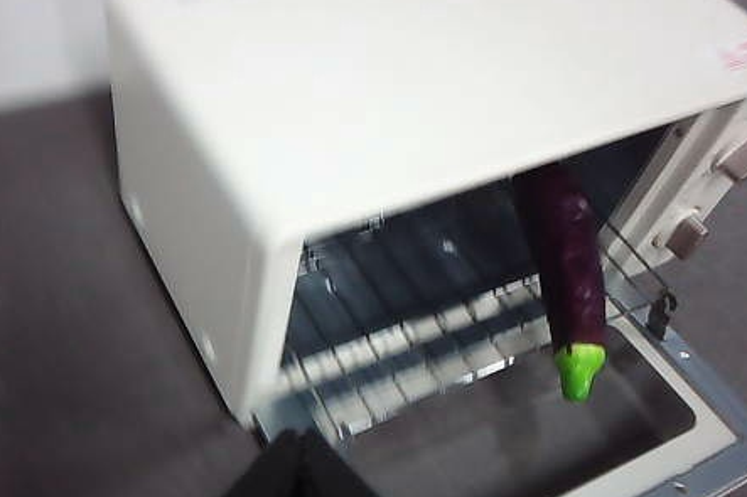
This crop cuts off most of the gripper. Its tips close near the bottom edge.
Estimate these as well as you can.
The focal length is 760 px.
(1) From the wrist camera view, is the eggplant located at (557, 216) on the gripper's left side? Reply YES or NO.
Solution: NO
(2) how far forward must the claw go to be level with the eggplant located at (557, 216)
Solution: 34.4 cm
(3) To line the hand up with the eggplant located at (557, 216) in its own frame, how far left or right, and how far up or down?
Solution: right: 15.5 cm, down: 4.3 cm
